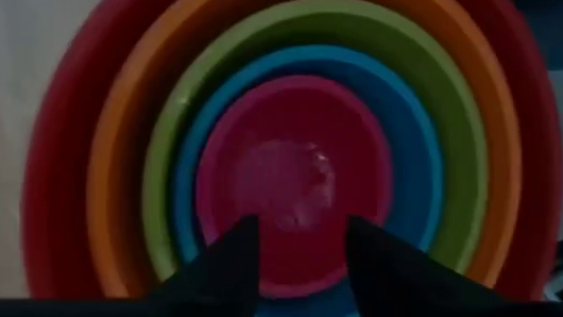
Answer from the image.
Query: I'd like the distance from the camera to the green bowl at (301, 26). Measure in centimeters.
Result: 16.2 cm.
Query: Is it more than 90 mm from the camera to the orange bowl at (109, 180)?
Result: Yes.
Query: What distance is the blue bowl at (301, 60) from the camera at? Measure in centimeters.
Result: 16.8 cm.
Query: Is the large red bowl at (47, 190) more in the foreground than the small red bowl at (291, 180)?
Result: Yes.
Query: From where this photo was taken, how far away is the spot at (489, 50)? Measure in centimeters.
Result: 17.9 cm.
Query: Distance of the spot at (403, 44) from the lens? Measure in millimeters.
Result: 180 mm.
